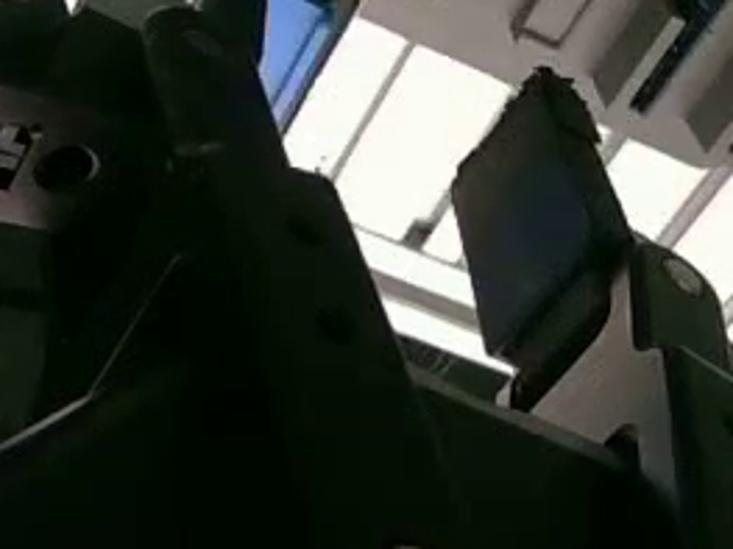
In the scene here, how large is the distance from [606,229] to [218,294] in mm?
58

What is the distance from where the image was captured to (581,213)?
5.09 inches

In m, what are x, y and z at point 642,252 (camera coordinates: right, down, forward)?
(0.030, -0.003, 0.122)

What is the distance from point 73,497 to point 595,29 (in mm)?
288

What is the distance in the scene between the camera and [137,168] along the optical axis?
0.340 ft

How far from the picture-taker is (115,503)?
0.07 meters

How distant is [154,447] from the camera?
0.08 metres

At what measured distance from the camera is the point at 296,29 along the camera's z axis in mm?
168

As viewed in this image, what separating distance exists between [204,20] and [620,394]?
5.7cm

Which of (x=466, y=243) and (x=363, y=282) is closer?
(x=363, y=282)

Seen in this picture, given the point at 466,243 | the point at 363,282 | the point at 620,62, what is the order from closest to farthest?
1. the point at 363,282
2. the point at 466,243
3. the point at 620,62

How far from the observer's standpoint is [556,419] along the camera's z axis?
118mm

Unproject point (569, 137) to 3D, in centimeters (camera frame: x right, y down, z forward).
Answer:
(2.6, -1.8, 14.1)

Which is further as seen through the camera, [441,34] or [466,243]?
[441,34]

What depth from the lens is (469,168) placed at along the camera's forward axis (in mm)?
157

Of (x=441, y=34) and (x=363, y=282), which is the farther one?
(x=441, y=34)

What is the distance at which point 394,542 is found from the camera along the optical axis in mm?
68

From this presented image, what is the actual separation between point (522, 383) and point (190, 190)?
5.2 centimetres

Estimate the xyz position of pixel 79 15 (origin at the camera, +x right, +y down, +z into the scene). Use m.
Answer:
(-0.030, -0.027, 0.110)

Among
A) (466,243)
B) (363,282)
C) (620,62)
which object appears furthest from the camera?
(620,62)

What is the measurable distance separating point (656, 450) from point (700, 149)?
11.30 inches

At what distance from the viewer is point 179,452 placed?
78 millimetres

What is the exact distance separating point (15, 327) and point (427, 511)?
4.646 ft
